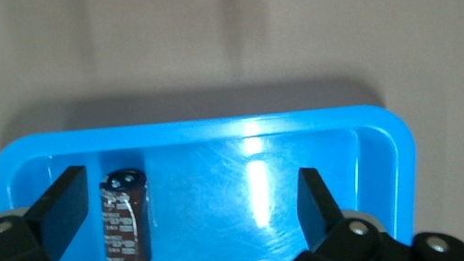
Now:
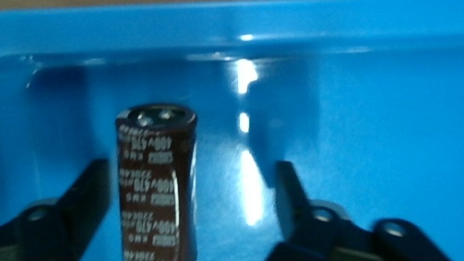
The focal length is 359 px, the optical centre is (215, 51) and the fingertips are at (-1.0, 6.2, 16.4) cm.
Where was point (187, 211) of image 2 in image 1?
[143, 234]
